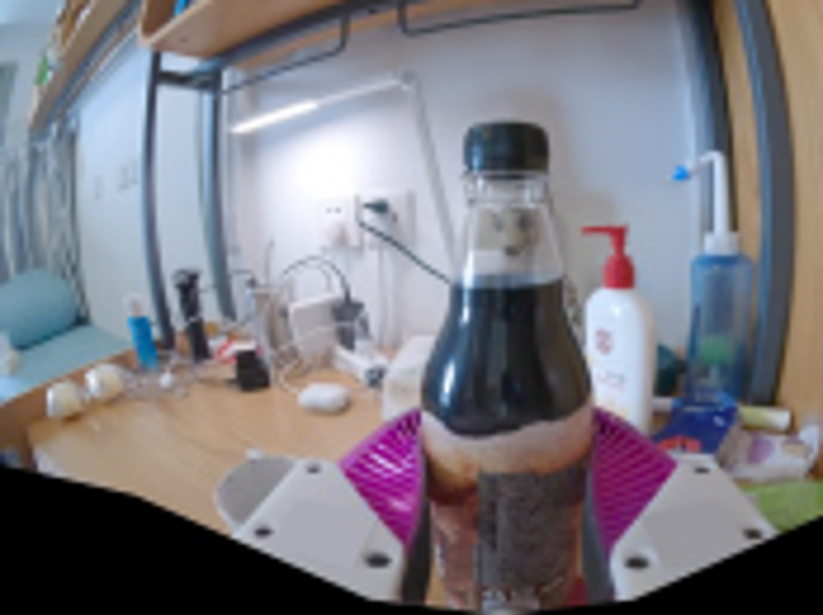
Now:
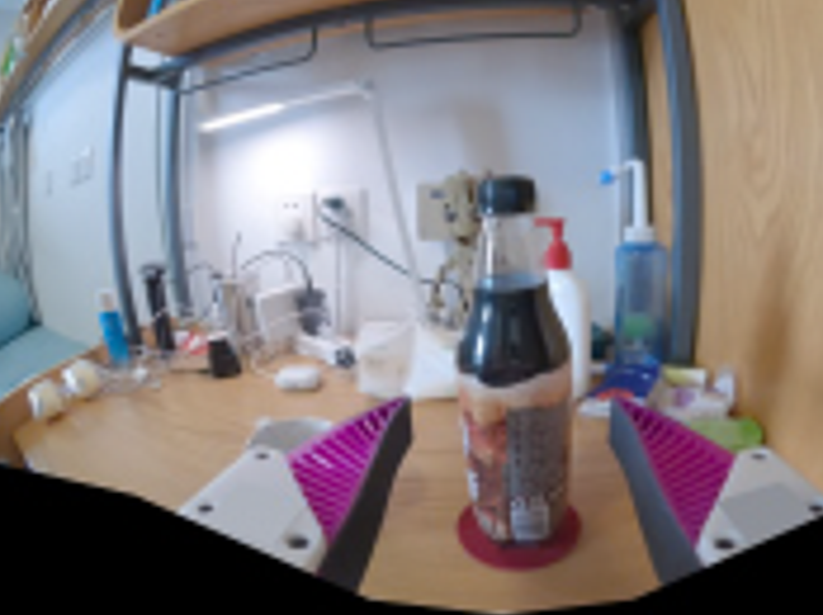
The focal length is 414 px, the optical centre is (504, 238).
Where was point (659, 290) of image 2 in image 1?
[742, 312]
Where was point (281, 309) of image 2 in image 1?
[317, 320]
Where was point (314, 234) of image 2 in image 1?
[358, 239]
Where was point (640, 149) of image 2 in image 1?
[721, 140]
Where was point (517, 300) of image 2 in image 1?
moved
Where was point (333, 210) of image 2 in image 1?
[375, 215]
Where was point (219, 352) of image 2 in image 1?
[245, 364]
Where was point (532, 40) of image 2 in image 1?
[590, 19]
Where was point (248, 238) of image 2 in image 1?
[290, 244]
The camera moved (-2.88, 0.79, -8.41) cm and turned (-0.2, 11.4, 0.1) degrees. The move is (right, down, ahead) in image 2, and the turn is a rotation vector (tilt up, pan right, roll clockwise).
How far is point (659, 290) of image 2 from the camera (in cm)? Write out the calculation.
In image 1: (742, 312)
Lens distortion: too large to triangulate
Estimated depth ≈ 47.5 cm
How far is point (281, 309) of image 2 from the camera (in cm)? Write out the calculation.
In image 1: (317, 320)
Lens distortion: too large to triangulate
Estimated depth ≈ 56.5 cm
